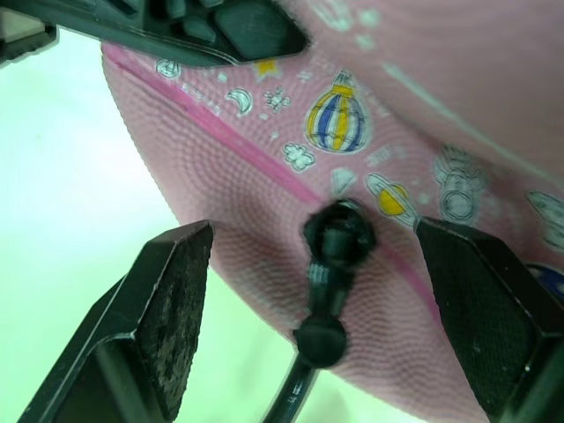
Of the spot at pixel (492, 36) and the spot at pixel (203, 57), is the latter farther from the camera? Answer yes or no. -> Yes.
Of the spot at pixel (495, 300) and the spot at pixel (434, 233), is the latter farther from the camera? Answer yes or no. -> Yes.
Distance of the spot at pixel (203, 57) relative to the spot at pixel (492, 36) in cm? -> Roughly 6.5cm.
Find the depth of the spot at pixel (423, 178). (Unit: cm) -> Roughly 9.3cm.
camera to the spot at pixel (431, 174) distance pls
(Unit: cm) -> Roughly 9.2cm.
